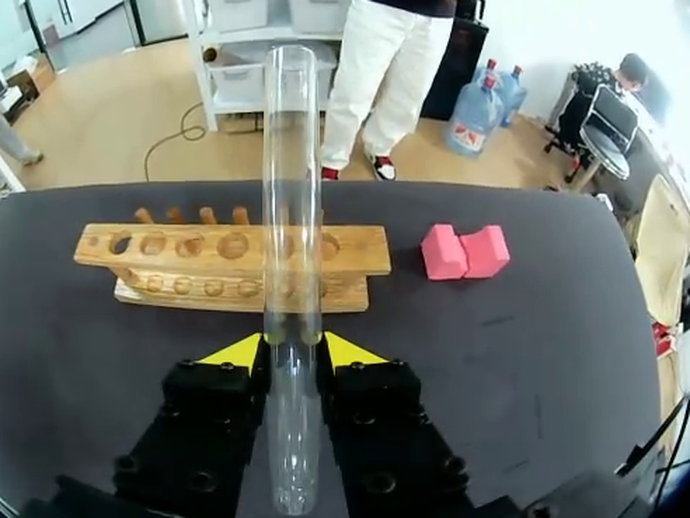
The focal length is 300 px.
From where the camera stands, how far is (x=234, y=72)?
1143 mm

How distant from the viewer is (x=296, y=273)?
10.5cm

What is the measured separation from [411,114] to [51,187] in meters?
2.11

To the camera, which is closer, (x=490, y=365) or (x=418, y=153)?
(x=490, y=365)

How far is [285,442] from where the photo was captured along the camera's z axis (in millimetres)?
92

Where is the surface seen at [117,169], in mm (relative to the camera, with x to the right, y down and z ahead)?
(-1262, -482, 1241)

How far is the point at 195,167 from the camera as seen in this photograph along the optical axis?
1.30 metres

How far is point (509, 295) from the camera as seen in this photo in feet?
0.98

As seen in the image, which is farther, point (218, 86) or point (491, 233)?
point (218, 86)

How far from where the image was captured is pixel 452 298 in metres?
0.29

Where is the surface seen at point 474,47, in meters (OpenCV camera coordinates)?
(0.773, -1.121, 1.213)

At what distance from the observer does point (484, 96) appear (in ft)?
4.09

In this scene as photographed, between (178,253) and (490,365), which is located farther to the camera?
(490,365)

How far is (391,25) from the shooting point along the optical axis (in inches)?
28.04

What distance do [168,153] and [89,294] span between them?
4.707 ft

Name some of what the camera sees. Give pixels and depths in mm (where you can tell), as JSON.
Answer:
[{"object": "pink notched block", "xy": [457, 253], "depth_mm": 272}, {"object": "clear cylindrical test tube", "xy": [289, 183]}]

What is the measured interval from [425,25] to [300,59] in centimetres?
94.1

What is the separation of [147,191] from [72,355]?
213 millimetres
